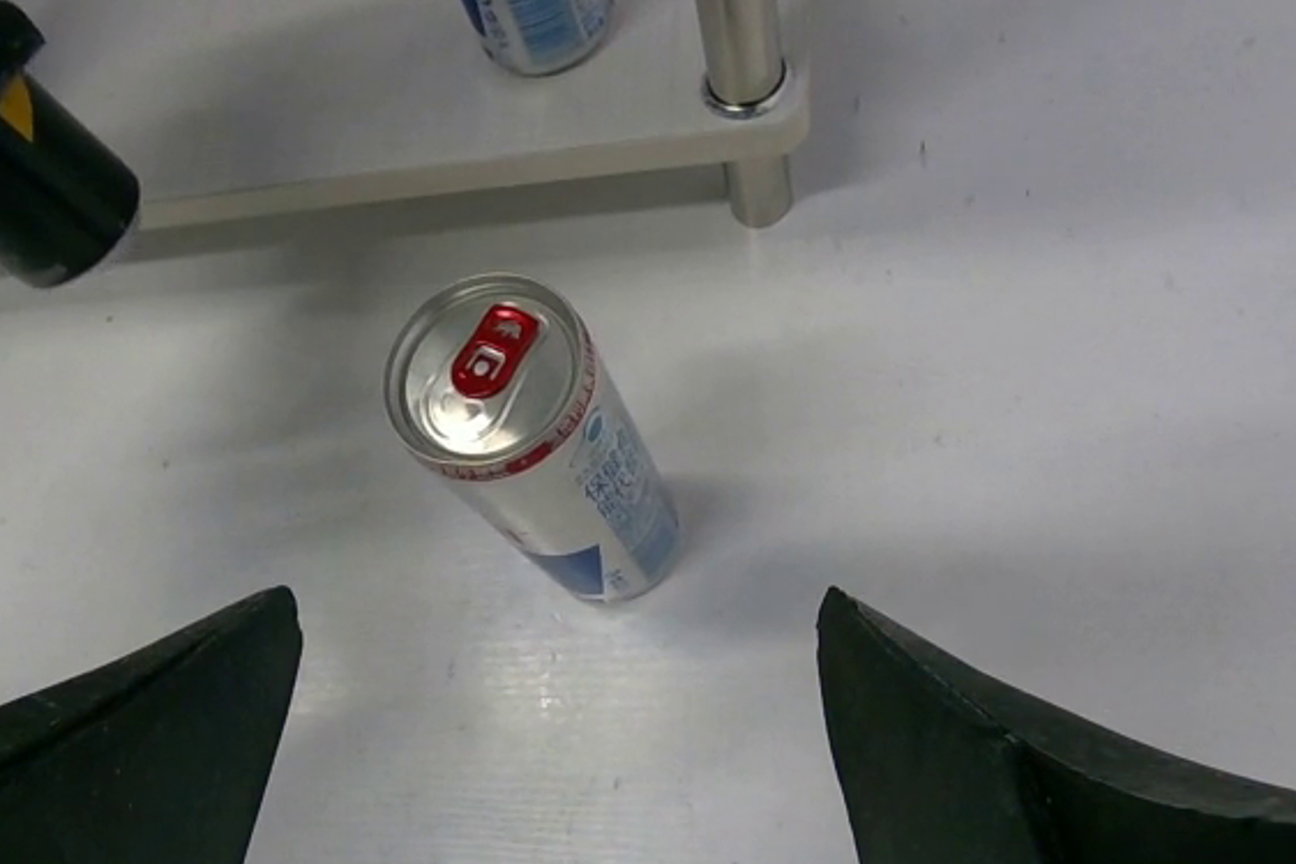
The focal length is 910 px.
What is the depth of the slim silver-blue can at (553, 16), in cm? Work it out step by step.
Physical size ≈ 4.9 cm
Endpoints: (471, 16), (609, 16)
Size in the image = 609 - 471 = 138 px
Distance from the camera = focal length · physical size / size in the image = 910 · 4.9 / 138 = 32.3 cm
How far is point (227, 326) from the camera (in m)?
0.419
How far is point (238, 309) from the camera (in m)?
0.421
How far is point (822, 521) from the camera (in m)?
0.317
